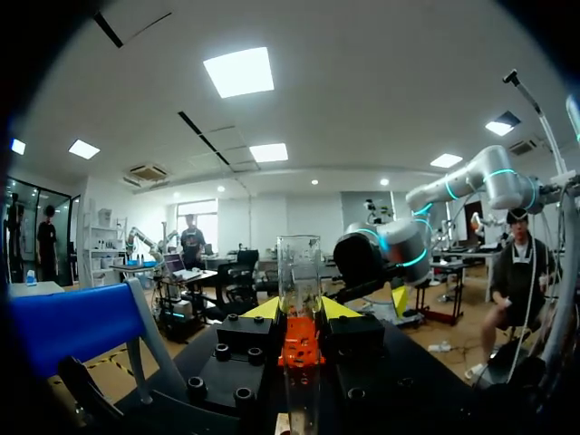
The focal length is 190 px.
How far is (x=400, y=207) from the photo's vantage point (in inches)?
213.23

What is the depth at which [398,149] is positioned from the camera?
3.04 metres

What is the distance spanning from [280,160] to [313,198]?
6.583 feet

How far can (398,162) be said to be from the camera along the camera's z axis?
3602 millimetres

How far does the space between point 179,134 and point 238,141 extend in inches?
36.95

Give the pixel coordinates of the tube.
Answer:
[299,273]

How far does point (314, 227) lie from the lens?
5.26 metres

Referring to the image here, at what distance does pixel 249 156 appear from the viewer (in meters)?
3.22

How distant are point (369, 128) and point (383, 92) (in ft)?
2.61

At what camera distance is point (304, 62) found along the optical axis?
1296 mm

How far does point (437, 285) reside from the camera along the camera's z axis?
129.84 inches

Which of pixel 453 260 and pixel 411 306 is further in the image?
pixel 411 306

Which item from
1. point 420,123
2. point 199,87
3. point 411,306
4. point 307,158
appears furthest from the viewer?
point 307,158

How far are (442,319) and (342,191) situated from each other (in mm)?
4362

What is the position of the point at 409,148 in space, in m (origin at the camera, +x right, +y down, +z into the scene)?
(2.002, -1.444, 2.899)

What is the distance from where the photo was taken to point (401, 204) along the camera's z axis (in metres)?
5.43

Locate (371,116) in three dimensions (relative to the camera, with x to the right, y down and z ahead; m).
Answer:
(0.952, -1.476, 2.136)

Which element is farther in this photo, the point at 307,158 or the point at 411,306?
the point at 307,158
